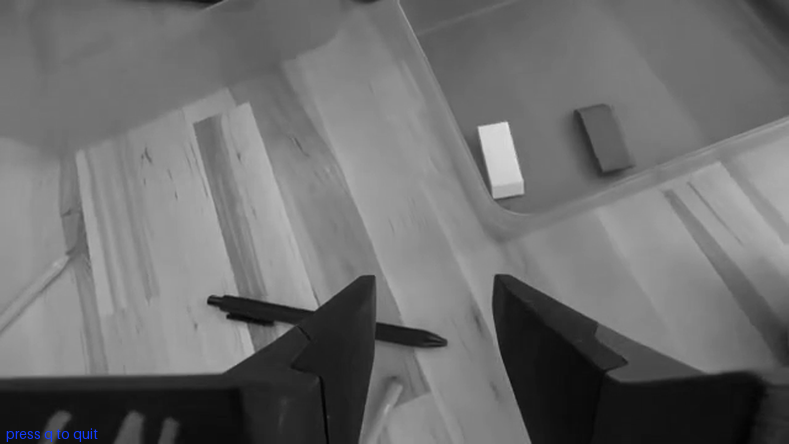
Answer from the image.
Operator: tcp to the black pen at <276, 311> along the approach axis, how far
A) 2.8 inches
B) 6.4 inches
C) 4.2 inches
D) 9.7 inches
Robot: C
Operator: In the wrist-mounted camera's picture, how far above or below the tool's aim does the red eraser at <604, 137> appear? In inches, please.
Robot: 0.7 inches up.
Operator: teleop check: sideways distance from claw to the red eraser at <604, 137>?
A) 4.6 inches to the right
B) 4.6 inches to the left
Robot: A
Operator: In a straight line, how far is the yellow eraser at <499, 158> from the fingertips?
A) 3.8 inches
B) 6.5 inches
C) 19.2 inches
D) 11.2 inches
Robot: B
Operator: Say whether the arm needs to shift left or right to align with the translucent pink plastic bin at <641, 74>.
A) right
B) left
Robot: A
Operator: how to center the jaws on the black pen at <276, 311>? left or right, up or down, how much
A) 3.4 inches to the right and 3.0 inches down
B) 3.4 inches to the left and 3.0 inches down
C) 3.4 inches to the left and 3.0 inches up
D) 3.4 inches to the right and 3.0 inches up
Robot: B
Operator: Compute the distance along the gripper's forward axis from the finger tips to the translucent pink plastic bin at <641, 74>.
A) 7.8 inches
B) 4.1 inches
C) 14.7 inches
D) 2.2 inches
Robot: A
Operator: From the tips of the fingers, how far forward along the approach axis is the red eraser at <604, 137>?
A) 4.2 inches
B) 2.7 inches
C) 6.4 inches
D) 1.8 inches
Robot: C
